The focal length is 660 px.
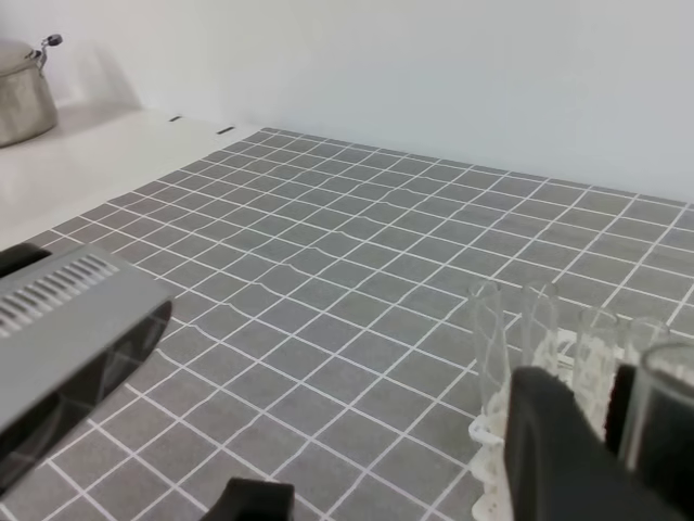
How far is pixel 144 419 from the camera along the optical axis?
0.461 metres

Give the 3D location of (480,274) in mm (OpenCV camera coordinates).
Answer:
(126, -4, 567)

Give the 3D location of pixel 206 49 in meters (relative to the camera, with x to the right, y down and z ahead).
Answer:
(-0.192, -0.343, 0.992)

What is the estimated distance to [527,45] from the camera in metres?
0.664

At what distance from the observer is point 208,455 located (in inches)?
16.70

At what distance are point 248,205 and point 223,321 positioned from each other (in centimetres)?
23.0

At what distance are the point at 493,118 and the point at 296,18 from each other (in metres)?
0.297

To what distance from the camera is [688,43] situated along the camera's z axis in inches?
22.41

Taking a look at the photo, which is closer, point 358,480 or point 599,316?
point 358,480

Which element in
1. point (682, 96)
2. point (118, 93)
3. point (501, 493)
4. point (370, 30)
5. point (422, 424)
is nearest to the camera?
point (501, 493)

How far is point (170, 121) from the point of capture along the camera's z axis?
3.578 feet

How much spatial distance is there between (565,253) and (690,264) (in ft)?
0.315

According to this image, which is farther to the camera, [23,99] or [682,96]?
[23,99]

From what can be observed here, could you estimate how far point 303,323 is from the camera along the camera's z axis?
0.536 meters

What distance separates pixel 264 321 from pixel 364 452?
0.173 metres

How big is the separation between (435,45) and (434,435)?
48.0cm

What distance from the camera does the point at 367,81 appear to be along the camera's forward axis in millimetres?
819

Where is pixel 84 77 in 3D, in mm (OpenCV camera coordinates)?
(-478, -384, 1267)

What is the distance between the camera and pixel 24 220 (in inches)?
31.73

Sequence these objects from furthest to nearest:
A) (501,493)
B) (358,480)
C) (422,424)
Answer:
(422,424), (358,480), (501,493)

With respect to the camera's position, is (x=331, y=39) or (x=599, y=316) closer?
(x=599, y=316)

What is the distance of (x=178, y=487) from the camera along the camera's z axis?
404 millimetres

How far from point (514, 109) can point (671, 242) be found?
0.224 metres
